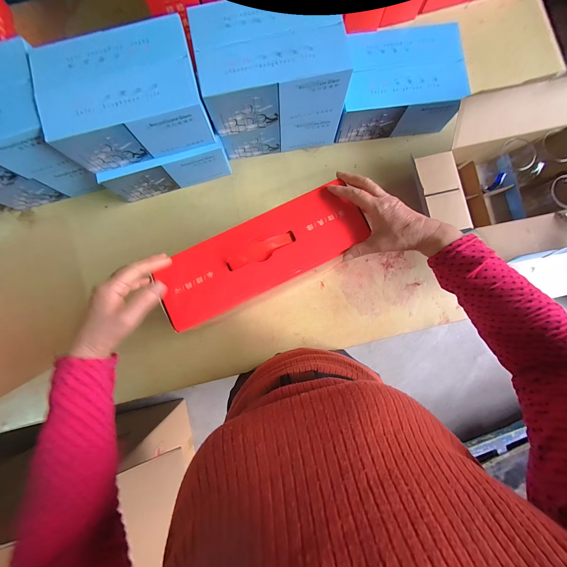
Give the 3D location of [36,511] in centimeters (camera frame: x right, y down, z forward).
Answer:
(-24.9, 22.9, 24.2)

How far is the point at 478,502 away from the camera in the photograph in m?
0.168

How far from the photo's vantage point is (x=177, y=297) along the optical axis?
0.365 meters

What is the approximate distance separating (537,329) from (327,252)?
261mm

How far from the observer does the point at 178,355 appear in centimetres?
63.4

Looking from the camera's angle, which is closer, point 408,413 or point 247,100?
point 408,413

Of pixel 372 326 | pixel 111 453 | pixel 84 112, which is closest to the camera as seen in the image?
pixel 111 453

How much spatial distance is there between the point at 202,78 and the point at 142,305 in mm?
444

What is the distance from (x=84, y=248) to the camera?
0.660 m

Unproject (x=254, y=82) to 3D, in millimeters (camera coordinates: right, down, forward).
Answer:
(-55, -385, 460)

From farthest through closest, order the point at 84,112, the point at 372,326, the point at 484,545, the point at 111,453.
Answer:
1. the point at 372,326
2. the point at 84,112
3. the point at 111,453
4. the point at 484,545

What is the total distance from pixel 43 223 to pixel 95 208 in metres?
0.134

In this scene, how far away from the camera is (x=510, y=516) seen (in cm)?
16.0

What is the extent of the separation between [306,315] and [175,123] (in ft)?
1.678

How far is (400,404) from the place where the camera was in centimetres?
24.6

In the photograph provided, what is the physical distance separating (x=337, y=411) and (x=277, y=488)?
0.275 ft

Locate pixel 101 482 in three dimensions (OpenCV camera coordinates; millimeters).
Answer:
(-207, 226, 275)

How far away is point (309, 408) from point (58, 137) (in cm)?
62.2

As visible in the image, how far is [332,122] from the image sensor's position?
586 mm

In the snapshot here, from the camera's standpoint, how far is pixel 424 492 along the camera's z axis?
17.1 centimetres

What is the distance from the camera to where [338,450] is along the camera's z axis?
0.204 metres

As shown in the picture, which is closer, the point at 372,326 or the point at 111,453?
the point at 111,453

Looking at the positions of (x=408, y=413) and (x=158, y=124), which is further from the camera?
(x=158, y=124)
